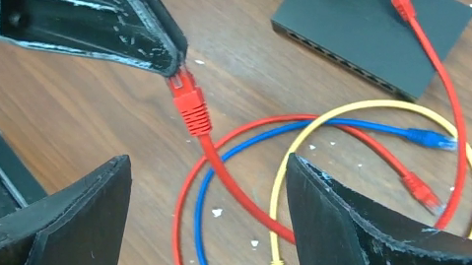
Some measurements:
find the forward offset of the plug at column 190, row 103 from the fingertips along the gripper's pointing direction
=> 4.1 centimeters
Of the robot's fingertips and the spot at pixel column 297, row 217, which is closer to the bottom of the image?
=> The spot at pixel column 297, row 217
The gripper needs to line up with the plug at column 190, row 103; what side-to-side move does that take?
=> Left 0.8 centimeters
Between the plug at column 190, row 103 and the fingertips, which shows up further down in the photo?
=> The fingertips
